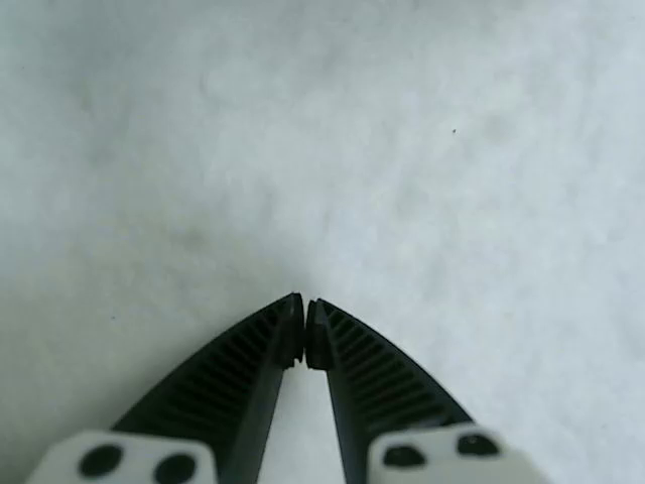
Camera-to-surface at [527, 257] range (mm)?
142 mm
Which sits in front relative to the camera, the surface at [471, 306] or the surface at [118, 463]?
the surface at [118, 463]
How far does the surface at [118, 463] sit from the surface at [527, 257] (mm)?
122 mm
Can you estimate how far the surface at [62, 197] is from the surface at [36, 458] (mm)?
74 mm
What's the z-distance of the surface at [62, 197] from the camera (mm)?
133 mm
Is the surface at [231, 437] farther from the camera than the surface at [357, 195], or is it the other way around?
the surface at [357, 195]
